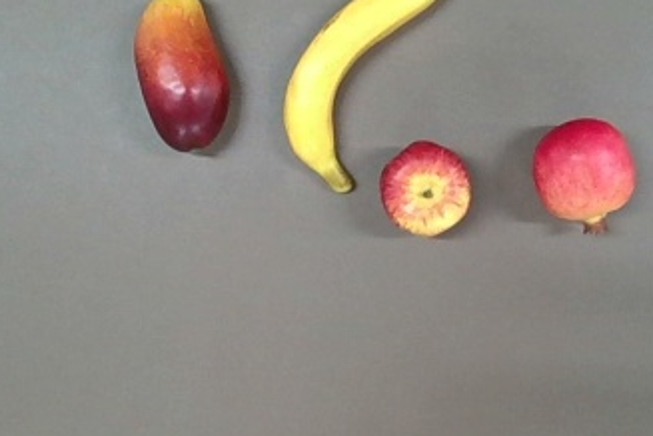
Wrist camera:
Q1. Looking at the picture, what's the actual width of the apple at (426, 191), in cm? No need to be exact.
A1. approx. 7 cm

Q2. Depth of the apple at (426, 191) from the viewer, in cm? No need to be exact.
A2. approx. 58 cm

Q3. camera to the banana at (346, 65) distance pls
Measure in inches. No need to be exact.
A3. approx. 24 in

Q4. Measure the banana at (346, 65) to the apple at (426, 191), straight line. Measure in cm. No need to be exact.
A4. approx. 12 cm

